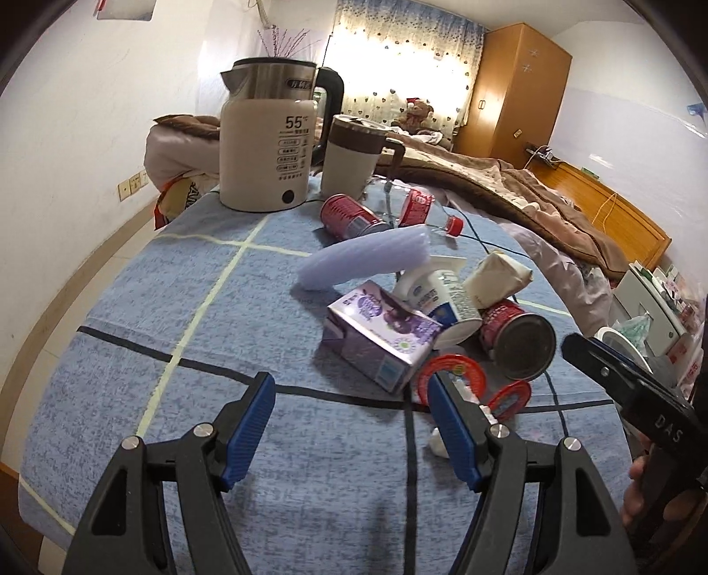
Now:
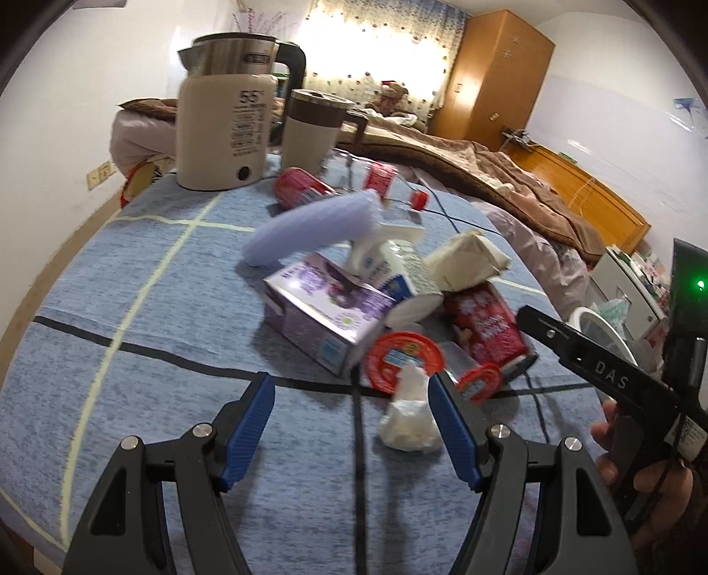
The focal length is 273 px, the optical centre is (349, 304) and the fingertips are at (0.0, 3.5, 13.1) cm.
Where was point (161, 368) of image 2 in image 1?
[225, 384]
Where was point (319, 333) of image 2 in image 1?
[379, 356]
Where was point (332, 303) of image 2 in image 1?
[389, 329]
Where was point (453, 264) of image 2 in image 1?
[482, 283]
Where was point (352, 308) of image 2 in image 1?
[408, 333]
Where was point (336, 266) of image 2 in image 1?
[389, 294]
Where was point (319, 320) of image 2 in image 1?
[379, 344]
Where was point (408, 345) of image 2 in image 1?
[457, 366]
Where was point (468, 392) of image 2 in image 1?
[501, 408]
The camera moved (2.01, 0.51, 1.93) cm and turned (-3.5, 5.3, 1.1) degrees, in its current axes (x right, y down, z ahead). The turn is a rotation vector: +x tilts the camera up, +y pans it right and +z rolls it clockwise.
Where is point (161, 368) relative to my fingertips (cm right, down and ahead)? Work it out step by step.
Same point in image 1: (225, 384)
Lens distortion: too large to triangulate
Depth: about 13.3 cm
Right of the camera: about -11.4 cm
Down from the camera: about 3.8 cm
Offset = (right, down, depth) - fingertips = (-11.4, 3.8, 13.3) - (0.0, 3.5, 13.1) = (-11.4, 0.3, 0.2) cm
Is that point where the fingertips would close? no
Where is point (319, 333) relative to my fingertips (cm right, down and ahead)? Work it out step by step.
Same point in image 1: (379, 356)
Lens distortion: small
With the camera's turn undone = (379, 356) rotated by (3.5, -5.3, -1.1) degrees = (354, 338)
Disparity in x = 354 - 319 = 35 px
Pixels from centre = 354 - 349 = 5 px
Depth = (focal length * move right - pixels from centre * move ahead) / disparity = (273 * 2.01 - 5 * 1.93) / 35 = (548.73 - 9.65) / 35 = 539.08 / 35 = 15.4 cm
Right of the camera = (x - centre x) * depth / focal length = (319 - 349) * 15.4 / 273 = -1.7 cm
Down from the camera = (y - centre y) * depth / focal length = (333 - 304) * 15.4 / 273 = 1.6 cm
Offset = (right, down, depth) - fingertips = (-1.7, 1.6, 15.4) - (0.0, 3.5, 13.1) = (-1.7, -1.9, 2.3) cm
Is that point where the fingertips would close? no
